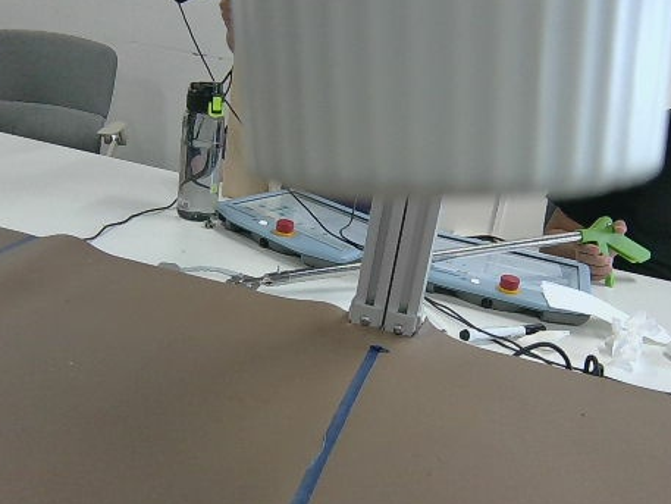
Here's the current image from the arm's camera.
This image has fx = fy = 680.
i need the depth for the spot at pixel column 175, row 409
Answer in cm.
~49.2 cm

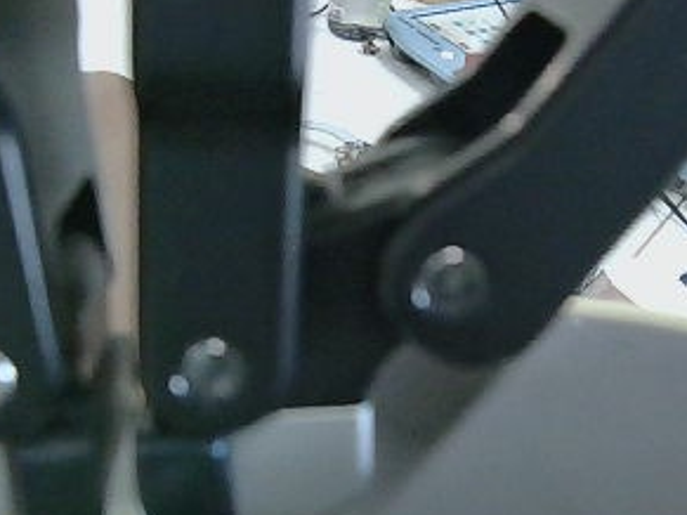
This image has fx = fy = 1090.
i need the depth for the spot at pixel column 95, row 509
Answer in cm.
~9.3 cm

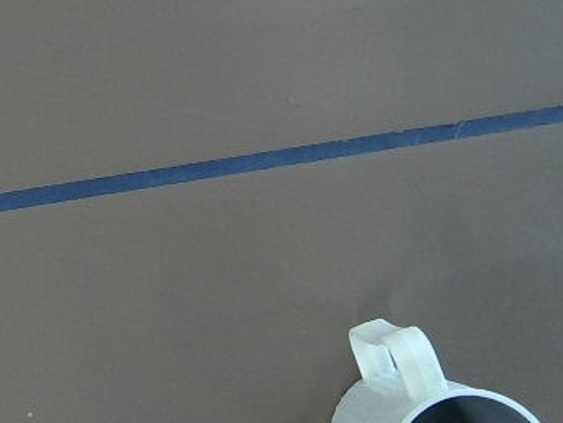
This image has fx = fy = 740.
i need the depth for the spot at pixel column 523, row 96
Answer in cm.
~45.5 cm

